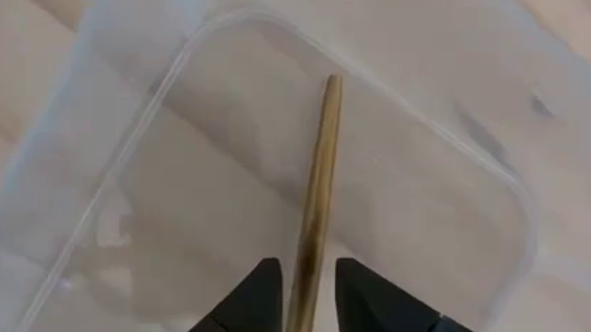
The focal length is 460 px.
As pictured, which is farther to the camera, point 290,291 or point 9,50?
point 290,291

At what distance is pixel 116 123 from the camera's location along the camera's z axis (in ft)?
0.373

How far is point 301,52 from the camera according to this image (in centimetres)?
12.3

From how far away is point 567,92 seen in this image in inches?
5.67

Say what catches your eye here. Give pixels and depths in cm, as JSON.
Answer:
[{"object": "gold spoon", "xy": [313, 243], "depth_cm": 12.6}]

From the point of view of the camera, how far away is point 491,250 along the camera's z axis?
0.143m

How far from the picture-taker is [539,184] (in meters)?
0.145

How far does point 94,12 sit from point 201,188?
0.165 ft

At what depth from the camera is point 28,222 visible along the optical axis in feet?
0.362

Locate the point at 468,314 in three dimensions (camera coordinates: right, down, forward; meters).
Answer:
(0.054, 0.046, 0.142)

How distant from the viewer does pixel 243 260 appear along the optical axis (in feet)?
0.407

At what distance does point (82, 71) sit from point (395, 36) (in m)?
0.082

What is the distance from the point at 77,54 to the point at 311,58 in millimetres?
59

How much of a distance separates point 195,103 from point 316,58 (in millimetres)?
34

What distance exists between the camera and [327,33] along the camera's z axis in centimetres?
12.5

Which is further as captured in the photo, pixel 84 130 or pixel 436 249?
pixel 436 249

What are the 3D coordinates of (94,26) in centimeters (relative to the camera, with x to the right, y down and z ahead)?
(-4.9, -3.4, 11.0)
